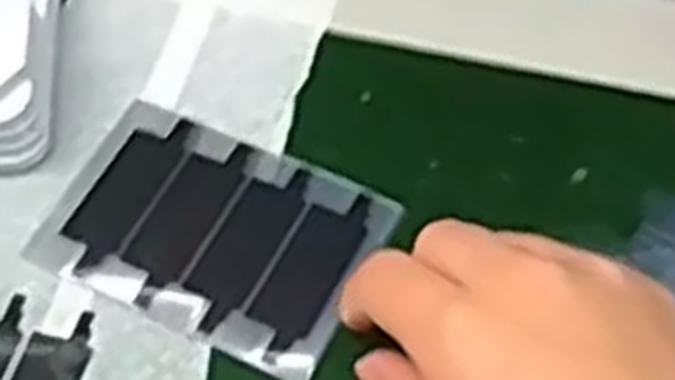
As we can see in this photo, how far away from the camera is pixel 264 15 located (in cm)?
45.6

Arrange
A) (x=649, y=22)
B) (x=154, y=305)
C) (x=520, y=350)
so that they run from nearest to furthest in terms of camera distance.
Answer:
(x=520, y=350) < (x=154, y=305) < (x=649, y=22)

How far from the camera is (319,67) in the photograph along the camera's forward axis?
44.5 cm

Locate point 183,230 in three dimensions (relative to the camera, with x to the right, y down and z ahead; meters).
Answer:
(-0.046, 0.012, 0.410)

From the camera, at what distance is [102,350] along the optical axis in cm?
39.1

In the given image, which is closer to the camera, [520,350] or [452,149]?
[520,350]

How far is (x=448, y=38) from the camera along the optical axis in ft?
1.488

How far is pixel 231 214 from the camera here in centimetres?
41.3

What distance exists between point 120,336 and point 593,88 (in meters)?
0.172

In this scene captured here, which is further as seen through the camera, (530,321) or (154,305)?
(154,305)

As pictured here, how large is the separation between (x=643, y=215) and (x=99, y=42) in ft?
0.608

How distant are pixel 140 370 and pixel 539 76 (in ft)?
0.533

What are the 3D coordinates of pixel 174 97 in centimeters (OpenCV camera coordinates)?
(-5.2, -3.0, 44.0)

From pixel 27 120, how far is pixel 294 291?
96mm

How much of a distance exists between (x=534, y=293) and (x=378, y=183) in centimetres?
11.1

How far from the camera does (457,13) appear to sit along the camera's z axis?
1.502ft

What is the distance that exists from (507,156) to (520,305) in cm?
11.6

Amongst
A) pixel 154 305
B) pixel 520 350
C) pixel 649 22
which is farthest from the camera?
pixel 649 22

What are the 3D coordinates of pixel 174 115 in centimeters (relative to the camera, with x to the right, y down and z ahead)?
(-5.2, -2.4, 43.6)

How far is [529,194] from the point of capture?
41.8 cm

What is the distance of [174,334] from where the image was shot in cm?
39.3

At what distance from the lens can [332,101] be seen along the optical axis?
0.438 m

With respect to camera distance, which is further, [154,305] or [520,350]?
[154,305]
